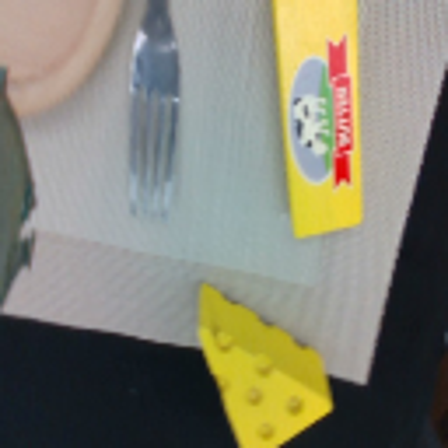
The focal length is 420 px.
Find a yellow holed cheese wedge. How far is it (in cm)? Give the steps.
Pixel: (271, 386)
Edges: (216, 375), (294, 345)
Apparent size = √((294 - 216)² + (375 - 345)²) = 84 px
True size ≈ 4.8 cm
Depth = focal length · true size / apparent size = 420 · 4.8 / 84 = 24.0 cm
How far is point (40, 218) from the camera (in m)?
0.228
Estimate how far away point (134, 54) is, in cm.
20.5
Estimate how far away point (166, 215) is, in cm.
23.0
